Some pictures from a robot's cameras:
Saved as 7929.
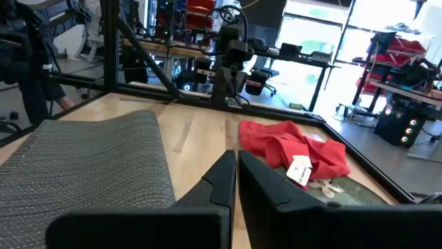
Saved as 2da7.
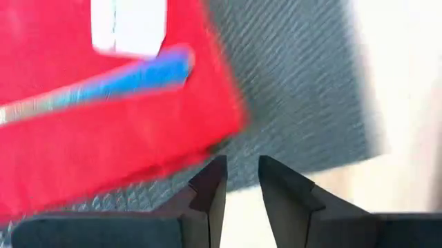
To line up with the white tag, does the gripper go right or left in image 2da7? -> Left
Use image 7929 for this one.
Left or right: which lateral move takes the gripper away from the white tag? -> Left
